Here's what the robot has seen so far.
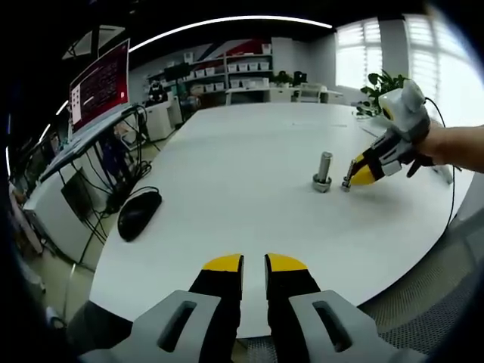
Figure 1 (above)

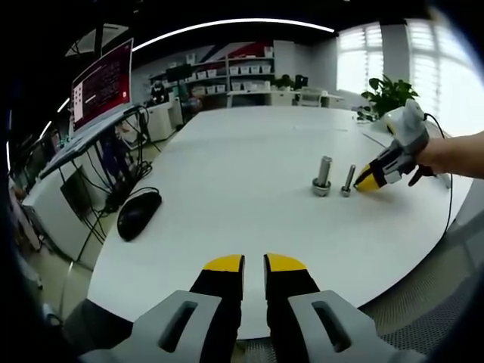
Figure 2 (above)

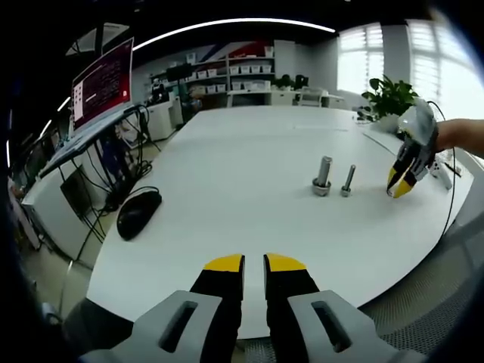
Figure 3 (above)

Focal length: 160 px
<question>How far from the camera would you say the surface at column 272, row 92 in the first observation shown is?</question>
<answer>261.7 cm from the camera.</answer>
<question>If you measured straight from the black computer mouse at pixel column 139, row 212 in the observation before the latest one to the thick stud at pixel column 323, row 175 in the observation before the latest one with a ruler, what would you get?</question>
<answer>Straight line: 31.7 cm.</answer>
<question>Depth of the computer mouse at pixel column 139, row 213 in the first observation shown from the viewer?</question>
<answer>Approximately 21.8 cm.</answer>
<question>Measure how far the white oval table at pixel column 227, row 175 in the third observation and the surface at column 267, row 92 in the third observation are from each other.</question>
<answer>My estimate is 296.7 cm.</answer>
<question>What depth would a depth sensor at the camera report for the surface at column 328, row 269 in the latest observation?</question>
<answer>15.7 cm from the camera.</answer>
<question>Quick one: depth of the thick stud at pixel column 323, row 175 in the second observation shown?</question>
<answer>Somewhere near 24.9 cm.</answer>
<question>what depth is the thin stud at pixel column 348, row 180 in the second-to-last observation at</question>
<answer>I'd estimate 24.8 cm.</answer>
